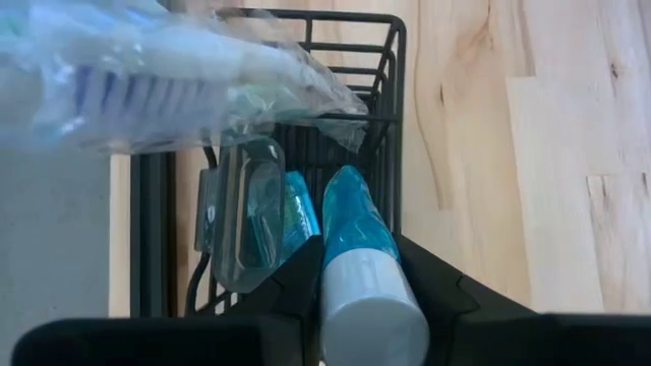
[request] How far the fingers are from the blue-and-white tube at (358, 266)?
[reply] about 1.5 inches
